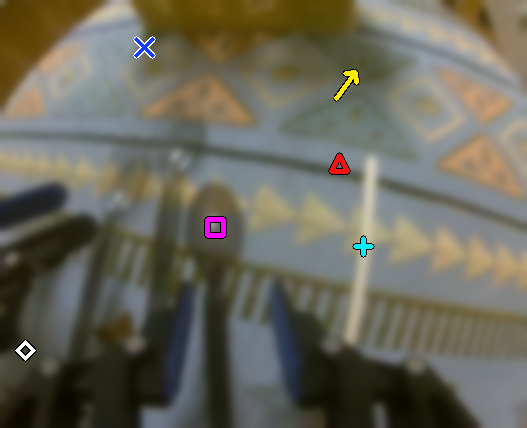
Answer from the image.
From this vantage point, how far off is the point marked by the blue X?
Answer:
20 cm
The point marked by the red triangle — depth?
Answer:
16 cm
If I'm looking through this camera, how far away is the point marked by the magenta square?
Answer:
16 cm
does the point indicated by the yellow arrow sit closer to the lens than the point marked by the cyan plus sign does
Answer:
no
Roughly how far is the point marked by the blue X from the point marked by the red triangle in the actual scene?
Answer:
19 cm
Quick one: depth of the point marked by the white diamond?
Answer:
15 cm
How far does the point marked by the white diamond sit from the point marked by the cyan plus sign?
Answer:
26 cm
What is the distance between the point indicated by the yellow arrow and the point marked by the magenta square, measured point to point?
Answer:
14 cm
